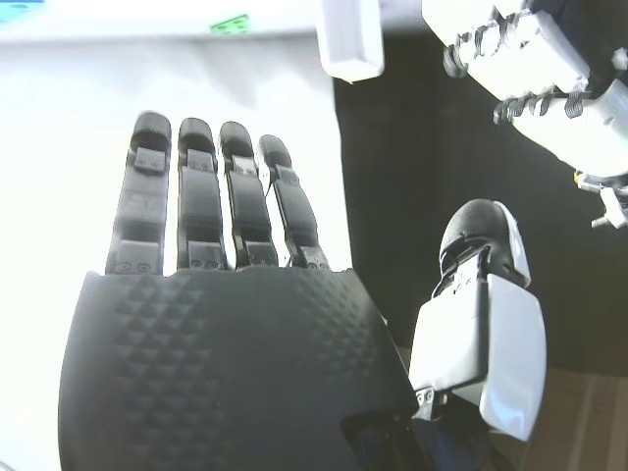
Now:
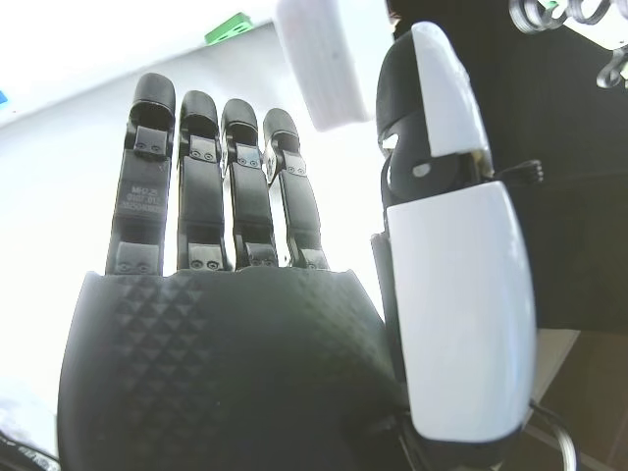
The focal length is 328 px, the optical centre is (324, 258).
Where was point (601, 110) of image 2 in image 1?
[509, 170]
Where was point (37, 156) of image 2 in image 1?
[18, 88]
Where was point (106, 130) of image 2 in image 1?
[96, 84]
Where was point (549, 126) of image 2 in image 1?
[471, 176]
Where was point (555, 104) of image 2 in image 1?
[476, 160]
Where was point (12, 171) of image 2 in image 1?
out of view
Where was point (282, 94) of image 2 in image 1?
[262, 99]
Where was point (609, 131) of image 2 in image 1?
[514, 187]
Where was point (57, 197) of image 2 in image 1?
[28, 133]
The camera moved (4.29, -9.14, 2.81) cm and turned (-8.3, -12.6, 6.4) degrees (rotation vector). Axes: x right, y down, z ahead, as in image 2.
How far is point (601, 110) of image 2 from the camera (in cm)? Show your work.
In image 1: (509, 170)
Lens distortion: too large to triangulate
Depth by eye ≈ 58.4 cm
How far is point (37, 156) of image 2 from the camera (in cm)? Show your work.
In image 1: (18, 88)
Lens distortion: too large to triangulate
Depth by eye ≈ 35.5 cm
